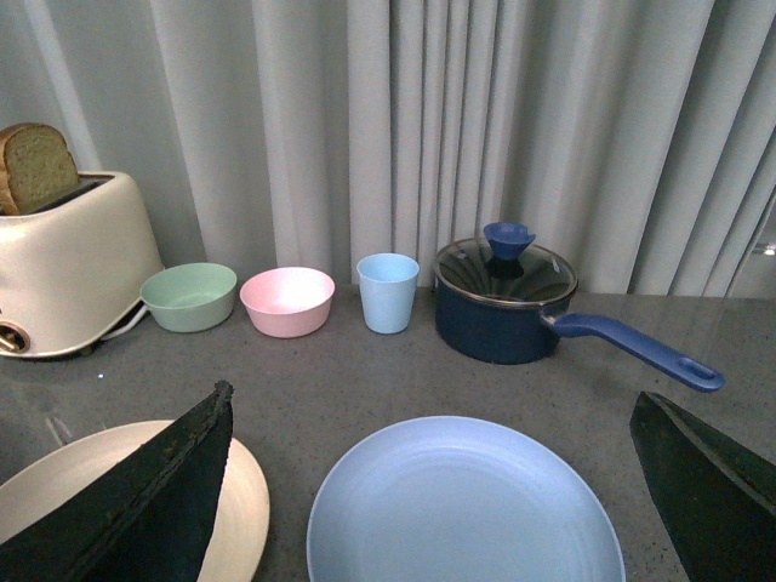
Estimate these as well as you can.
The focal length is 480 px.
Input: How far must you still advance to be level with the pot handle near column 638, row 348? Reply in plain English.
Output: I'd say 28.4 cm.
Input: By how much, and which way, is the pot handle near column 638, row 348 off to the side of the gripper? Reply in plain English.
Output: It's 22.1 cm right.
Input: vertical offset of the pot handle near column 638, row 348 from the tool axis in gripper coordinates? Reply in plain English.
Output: It's 19.2 cm down in the gripper's frame.
